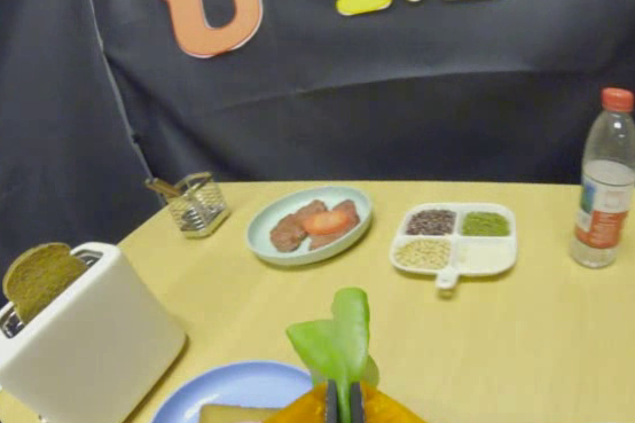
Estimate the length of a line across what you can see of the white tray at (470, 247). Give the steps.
Actual size ~ 16.5 cm
Opposite edges: (391, 247), (517, 247)
Size in the image = 517 - 391 = 126 px
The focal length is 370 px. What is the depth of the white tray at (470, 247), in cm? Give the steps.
Depth = focal length * actual size / size in the image = 370 * 16.5 / 126 = 48.5 cm
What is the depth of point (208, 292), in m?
0.49
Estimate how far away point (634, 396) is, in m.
0.23
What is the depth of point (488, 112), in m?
0.65
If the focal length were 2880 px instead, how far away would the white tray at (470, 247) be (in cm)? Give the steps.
Depth = focal length * actual size / size in the image = 2880 * 16.5 / 126 = 377.1 cm
